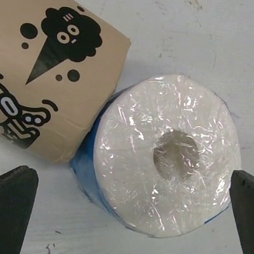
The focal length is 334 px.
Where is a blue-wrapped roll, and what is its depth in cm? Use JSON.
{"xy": [165, 153], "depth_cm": 22.1}
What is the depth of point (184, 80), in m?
0.228
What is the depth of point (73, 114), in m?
0.207
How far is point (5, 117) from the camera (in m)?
0.203
